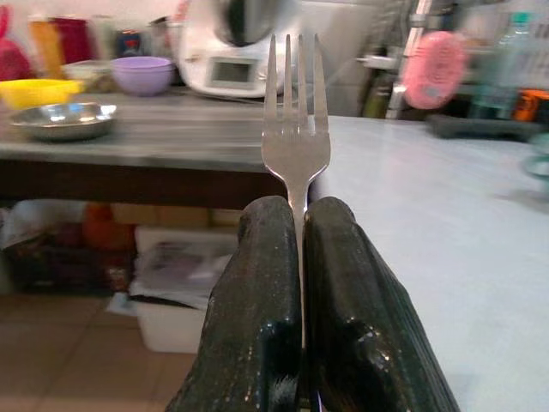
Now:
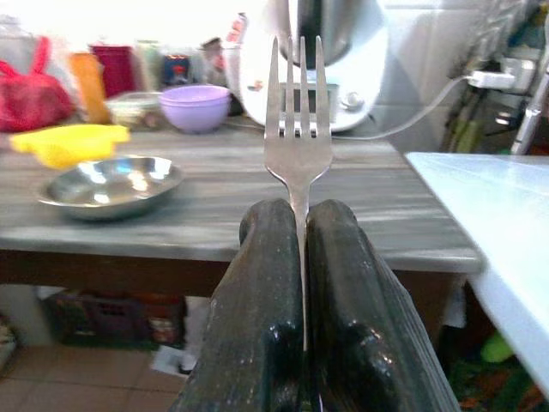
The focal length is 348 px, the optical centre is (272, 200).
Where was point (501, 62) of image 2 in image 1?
[387, 48]
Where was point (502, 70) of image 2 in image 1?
[387, 55]
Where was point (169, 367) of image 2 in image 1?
[123, 309]
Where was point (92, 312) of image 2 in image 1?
[51, 261]
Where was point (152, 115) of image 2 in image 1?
[104, 79]
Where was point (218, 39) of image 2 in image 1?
[164, 18]
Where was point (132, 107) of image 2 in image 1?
[86, 71]
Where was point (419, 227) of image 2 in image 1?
hidden
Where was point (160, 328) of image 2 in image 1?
[115, 276]
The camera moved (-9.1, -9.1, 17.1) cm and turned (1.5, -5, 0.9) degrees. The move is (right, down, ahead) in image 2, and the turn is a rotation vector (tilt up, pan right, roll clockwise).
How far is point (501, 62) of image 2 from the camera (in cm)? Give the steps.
Match in image 1: (387, 48)
Lens distortion: small
Without the rotation = (387, 48) rotated by (-1.5, 5, -0.9) degrees = (418, 52)
Shift in x = 418 − 501 = -83 px
Pixels from centre = 418 − 272 = 146 px
Depth = (focal length × move right − pixels from centre × move ahead) ÷ shift = (348 × (-9.1) − 146 × 17.1) ÷ (-83) = (-3166.8 − 2496.6) ÷ (-83) = -5663.4 ÷ (-83) = 68.2 cm
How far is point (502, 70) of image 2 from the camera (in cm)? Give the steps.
Match in image 1: (387, 55)
Lens distortion: small
Without the rotation = (387, 55) rotated by (-1.5, 5, -0.9) degrees = (418, 59)
Shift in x = 418 − 502 = -84 px
Pixels from centre = 418 − 272 = 146 px
Depth = (focal length × move right − pixels from centre × move ahead) ÷ shift = (348 × (-9.1) − 146 × 17.1) ÷ (-84) = (-3166.8 − 2496.6) ÷ (-84) = -5663.4 ÷ (-84) = 67.4 cm
